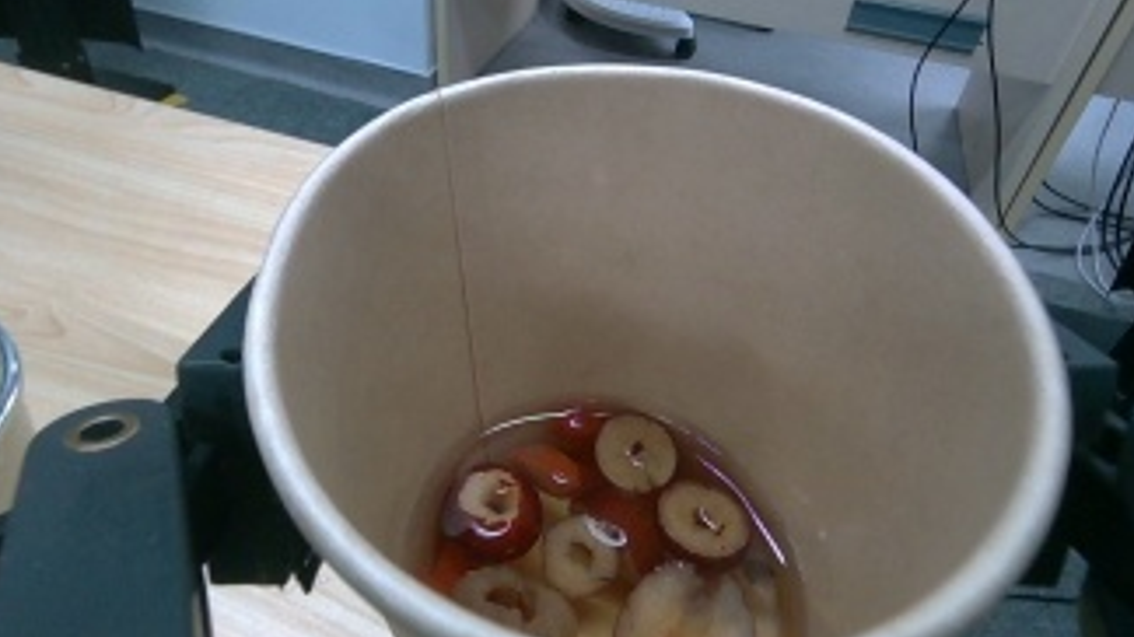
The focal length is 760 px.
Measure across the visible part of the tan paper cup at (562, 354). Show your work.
True span ~ 7.2 cm
Edges: (246, 357), (1055, 351)
Apparent span = sqrt((1055 - 246)**2 + (357 - 351)**2) = 809 px
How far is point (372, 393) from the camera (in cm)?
9.3
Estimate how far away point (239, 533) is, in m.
0.075
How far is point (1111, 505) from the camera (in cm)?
6.5
